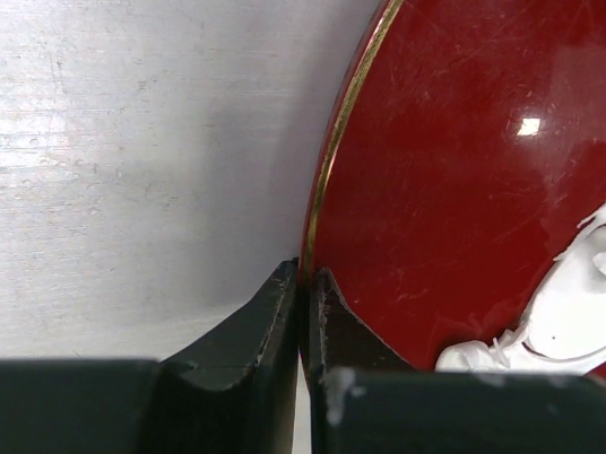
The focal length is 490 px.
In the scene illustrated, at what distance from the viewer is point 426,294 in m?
0.163

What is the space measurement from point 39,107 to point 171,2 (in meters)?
0.039

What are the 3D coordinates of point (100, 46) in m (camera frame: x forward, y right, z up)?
(0.111, -0.046, 0.041)

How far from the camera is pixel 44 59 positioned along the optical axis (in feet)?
0.361

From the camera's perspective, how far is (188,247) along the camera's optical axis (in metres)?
0.142

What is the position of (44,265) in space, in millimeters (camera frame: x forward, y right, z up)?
(134, -70, -10)

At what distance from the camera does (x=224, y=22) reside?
115 mm

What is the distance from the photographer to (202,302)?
0.502 ft

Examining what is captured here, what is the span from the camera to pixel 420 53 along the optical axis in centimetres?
12.2

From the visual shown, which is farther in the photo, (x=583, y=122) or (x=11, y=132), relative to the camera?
(x=583, y=122)

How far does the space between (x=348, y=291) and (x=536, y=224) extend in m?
0.068

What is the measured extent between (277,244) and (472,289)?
0.233 ft

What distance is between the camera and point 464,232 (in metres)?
0.155

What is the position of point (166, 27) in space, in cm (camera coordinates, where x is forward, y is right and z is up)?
(11.2, -3.1, 4.6)

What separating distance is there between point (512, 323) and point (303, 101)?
4.65 inches

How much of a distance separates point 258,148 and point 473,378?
10.7 cm

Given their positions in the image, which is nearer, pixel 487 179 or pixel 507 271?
pixel 487 179

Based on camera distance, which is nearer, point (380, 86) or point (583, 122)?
point (380, 86)

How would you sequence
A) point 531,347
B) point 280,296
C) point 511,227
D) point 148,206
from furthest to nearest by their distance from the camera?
point 531,347 → point 511,227 → point 148,206 → point 280,296

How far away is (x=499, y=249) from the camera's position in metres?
0.162

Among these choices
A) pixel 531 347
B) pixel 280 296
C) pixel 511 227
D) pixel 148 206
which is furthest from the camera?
pixel 531 347

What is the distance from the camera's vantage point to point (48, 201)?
0.126 meters

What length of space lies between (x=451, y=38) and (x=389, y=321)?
0.091m
